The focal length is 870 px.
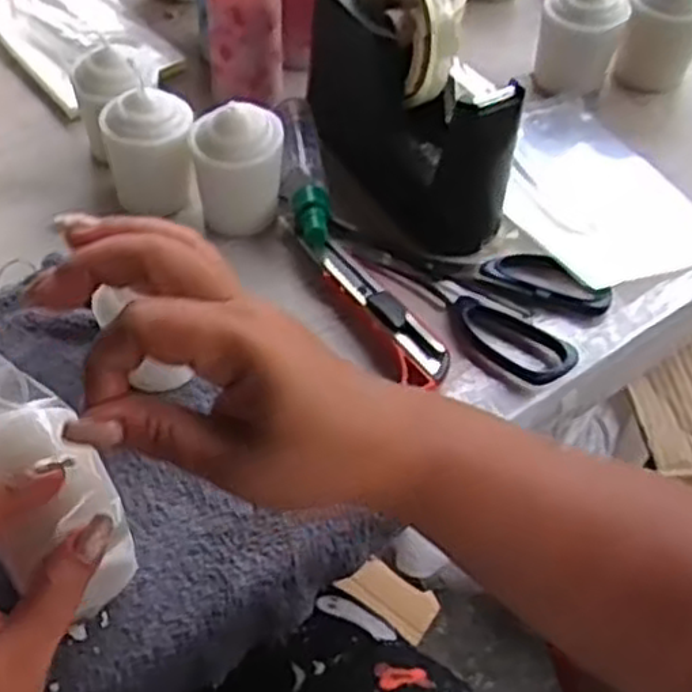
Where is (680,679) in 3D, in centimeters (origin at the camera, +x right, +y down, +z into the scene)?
(12.7, 12.9, 34.3)

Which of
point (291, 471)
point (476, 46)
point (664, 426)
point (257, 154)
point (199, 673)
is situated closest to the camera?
point (291, 471)

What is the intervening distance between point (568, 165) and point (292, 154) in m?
0.199

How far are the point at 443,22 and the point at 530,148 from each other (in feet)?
0.511

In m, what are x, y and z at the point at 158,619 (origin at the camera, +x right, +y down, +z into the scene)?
(-0.089, 0.130, 0.396)

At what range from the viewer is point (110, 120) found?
544 mm

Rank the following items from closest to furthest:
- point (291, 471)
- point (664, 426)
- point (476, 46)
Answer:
point (291, 471), point (664, 426), point (476, 46)

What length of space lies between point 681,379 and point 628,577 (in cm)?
34.4

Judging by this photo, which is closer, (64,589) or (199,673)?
(64,589)

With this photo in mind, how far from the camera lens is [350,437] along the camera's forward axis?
0.292m

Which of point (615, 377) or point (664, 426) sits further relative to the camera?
point (664, 426)

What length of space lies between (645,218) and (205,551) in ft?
1.204

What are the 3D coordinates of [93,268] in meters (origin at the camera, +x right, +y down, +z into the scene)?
(-0.085, -0.026, 0.289)

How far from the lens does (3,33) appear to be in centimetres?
68.7

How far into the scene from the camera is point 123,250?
29.0 cm

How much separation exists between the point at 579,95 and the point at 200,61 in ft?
0.938

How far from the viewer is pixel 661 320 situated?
0.553 metres

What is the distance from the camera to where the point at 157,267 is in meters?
0.291

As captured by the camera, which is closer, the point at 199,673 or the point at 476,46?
the point at 199,673

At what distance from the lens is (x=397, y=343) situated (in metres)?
0.500

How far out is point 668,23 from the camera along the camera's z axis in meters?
0.662

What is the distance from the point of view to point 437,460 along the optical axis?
302 millimetres

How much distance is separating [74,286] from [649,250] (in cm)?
41.2
